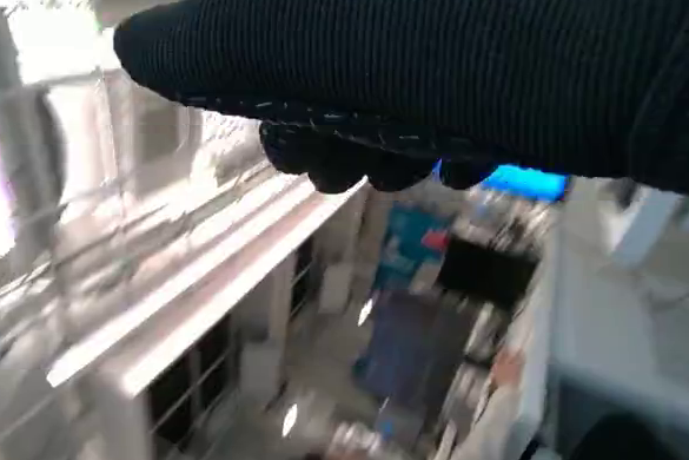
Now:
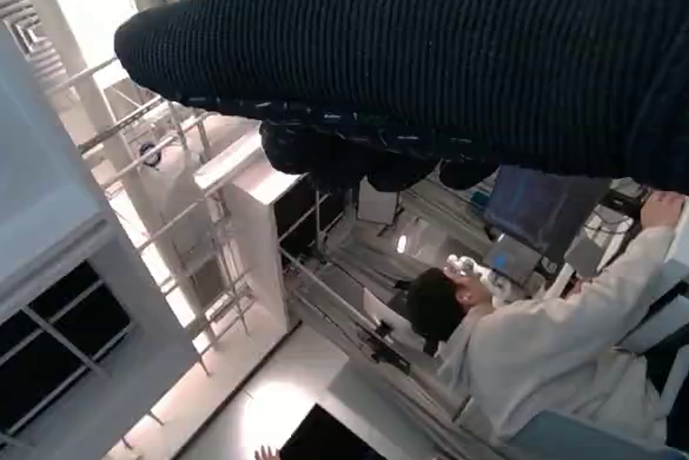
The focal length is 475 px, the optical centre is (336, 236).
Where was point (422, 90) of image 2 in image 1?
on the gripper
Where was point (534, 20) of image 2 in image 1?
on the gripper
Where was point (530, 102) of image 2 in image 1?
on the gripper
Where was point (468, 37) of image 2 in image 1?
on the gripper
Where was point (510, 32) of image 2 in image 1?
on the gripper
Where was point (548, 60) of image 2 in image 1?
on the gripper
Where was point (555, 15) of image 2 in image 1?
on the gripper
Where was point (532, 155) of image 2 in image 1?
on the gripper
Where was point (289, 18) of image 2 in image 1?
on the gripper
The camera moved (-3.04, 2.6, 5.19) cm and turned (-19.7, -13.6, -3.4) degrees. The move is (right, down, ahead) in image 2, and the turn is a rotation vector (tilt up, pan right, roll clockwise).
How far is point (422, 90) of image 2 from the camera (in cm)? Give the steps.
In image 1: it moves with the camera, so can't triangulate
Depth ~ 6.6 cm
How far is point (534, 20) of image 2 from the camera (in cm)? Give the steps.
In image 1: it moves with the camera, so can't triangulate
Depth ~ 5.8 cm
